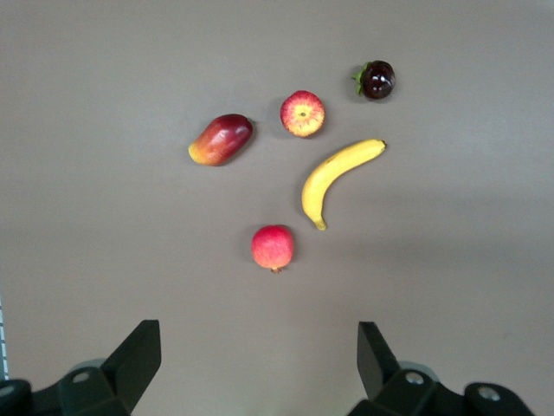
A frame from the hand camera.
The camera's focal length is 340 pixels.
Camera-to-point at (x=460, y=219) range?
Looks like 61 cm.
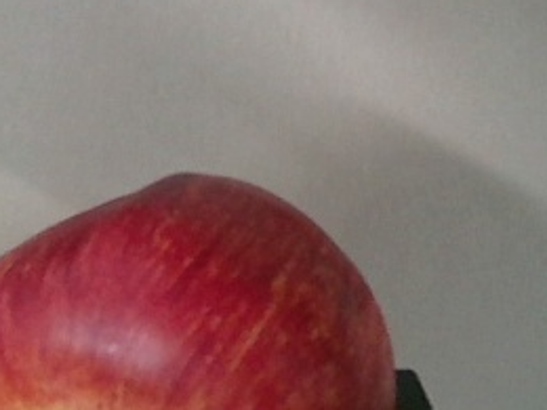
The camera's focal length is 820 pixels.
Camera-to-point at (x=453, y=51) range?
Looks like 21 cm.
